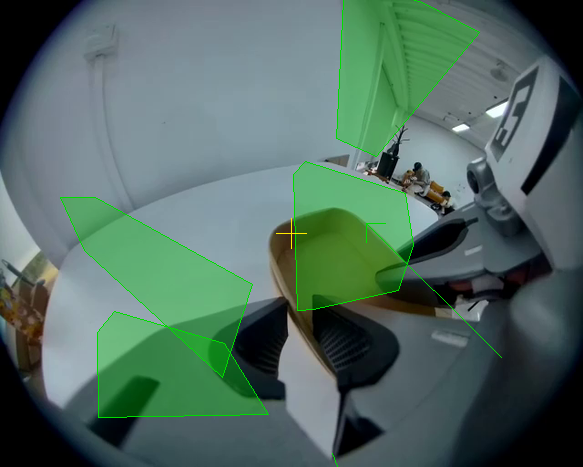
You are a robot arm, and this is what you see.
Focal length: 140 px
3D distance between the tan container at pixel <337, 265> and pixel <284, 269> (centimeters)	6.2
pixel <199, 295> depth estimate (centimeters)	15.2
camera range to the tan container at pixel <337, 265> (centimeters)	15.5
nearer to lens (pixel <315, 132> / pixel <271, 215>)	pixel <271, 215>
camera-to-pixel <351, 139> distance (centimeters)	107.5
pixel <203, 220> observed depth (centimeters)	25.7
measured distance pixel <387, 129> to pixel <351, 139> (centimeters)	296.7
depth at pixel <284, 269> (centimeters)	14.9
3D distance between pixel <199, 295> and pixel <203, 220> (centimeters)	16.4
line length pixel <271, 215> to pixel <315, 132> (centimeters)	71.2
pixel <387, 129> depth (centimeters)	259.8
